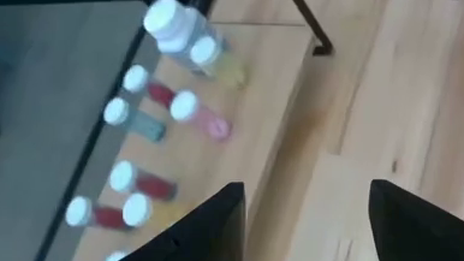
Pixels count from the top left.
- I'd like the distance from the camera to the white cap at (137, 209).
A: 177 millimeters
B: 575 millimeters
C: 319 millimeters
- C
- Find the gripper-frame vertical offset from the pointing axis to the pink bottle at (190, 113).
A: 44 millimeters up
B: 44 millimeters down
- B
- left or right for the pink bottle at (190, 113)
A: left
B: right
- A
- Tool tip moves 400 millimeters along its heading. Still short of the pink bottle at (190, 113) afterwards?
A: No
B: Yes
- A
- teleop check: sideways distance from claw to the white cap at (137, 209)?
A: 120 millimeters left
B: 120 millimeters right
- A
